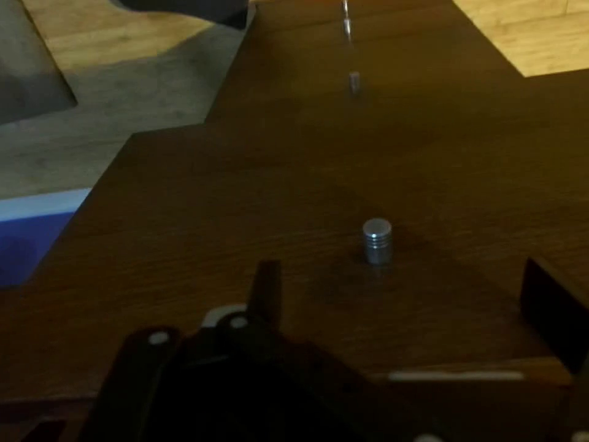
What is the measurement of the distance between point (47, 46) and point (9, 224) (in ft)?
1.891

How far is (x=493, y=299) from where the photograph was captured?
18.4cm

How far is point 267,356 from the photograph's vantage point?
0.097m

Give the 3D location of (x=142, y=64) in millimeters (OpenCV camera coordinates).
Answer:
(-382, -396, 1161)

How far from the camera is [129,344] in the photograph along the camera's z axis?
108 millimetres

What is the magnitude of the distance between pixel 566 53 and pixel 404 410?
127.3 cm

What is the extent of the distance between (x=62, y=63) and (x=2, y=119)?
24.0 centimetres

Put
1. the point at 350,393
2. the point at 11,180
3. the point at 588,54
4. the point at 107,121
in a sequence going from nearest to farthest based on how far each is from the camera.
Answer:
the point at 350,393 → the point at 588,54 → the point at 107,121 → the point at 11,180

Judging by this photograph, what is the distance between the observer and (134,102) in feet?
4.024

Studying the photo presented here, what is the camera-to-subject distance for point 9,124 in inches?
49.85

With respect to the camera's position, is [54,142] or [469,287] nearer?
[469,287]

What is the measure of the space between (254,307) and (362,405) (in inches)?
2.12

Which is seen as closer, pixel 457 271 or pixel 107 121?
pixel 457 271

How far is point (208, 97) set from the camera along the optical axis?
1.218 m

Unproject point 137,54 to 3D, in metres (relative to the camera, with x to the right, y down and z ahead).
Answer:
(-0.390, -0.415, 1.145)

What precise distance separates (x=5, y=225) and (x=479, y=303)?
5.090 ft

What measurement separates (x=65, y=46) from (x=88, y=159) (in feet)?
1.067

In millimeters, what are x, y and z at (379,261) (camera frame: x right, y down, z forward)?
(41, 19, 214)

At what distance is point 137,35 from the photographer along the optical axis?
1116mm

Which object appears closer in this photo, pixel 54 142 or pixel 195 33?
pixel 195 33

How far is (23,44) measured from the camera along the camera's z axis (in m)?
1.104

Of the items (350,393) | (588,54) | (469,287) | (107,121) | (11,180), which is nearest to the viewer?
(350,393)

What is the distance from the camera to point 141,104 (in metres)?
1.229
